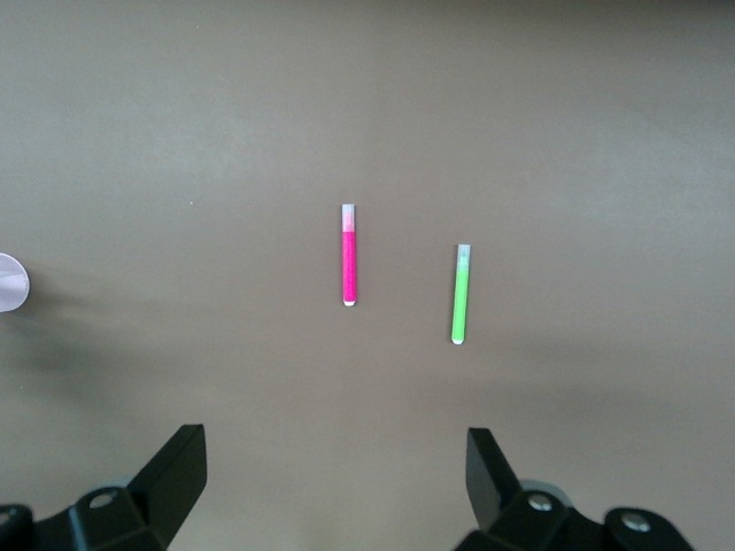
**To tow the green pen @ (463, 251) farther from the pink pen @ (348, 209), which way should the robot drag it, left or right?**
right

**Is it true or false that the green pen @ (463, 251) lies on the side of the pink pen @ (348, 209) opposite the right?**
false

